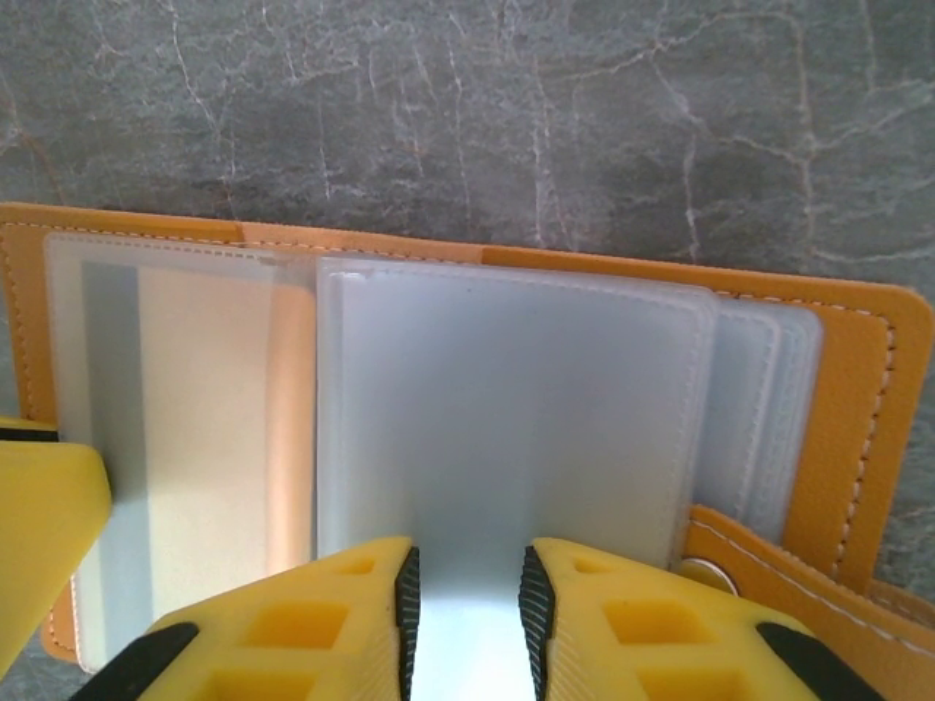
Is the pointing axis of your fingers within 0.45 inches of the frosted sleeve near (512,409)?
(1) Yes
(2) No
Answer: (2)
